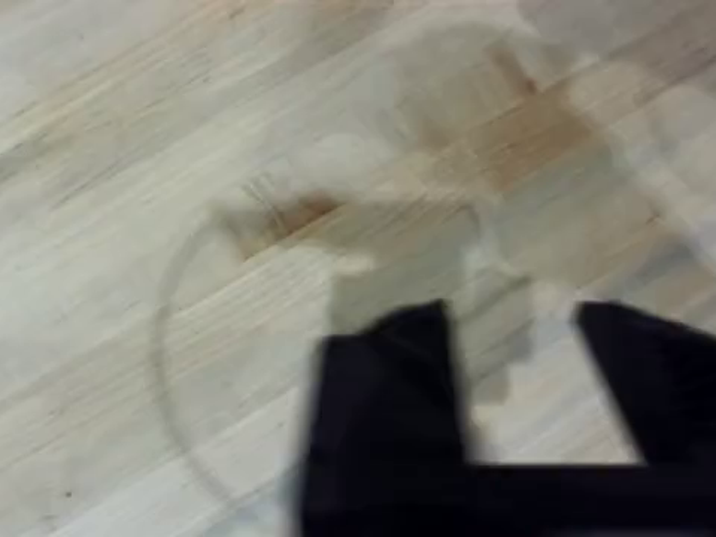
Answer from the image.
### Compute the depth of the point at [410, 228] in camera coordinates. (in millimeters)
~377 mm.

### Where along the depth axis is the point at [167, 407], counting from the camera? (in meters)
~0.373 m.

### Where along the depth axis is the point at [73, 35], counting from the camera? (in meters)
~0.368 m.

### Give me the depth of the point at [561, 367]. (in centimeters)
~38.2 cm.

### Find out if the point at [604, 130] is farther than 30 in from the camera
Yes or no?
No.

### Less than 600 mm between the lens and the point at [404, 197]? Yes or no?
Yes.

